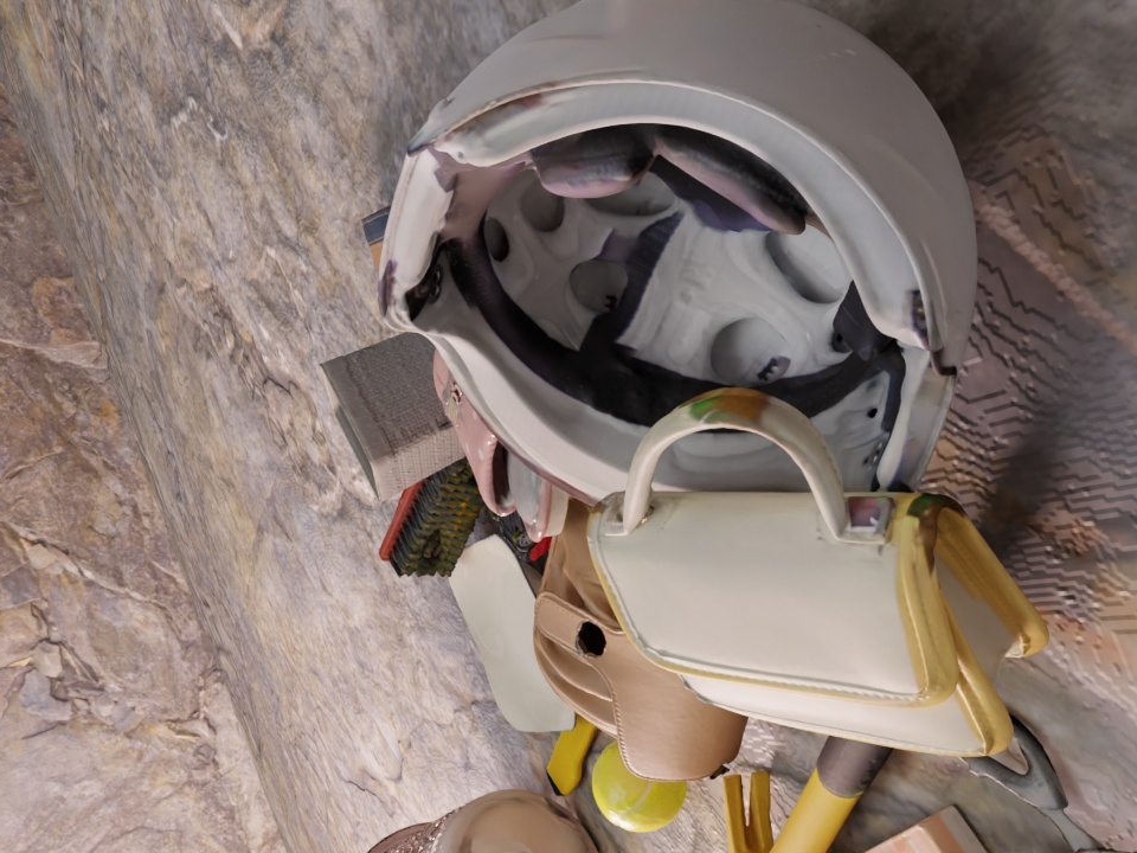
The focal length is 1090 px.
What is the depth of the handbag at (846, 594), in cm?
42.4
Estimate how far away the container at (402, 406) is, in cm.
79.3
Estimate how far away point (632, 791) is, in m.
0.720
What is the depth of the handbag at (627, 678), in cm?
62.3
